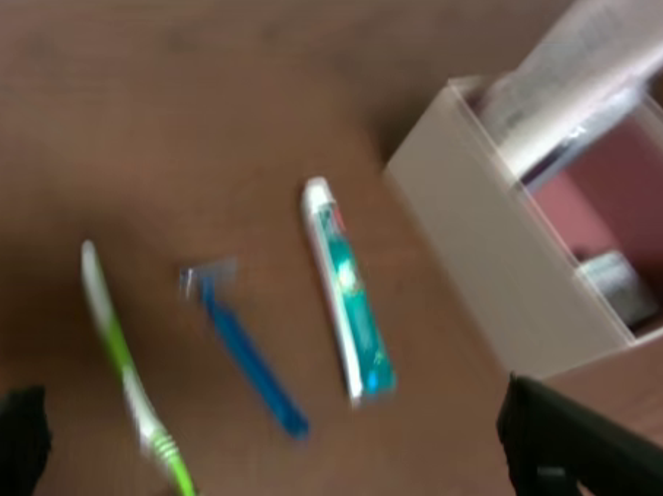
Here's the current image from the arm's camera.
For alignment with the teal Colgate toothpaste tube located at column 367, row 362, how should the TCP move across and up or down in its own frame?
6.3cm right, 12.4cm down
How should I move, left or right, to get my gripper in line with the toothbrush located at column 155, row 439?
Left
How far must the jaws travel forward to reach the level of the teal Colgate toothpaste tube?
15.6cm
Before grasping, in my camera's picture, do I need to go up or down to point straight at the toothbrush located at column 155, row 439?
Down
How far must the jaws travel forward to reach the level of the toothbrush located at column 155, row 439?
9.9cm
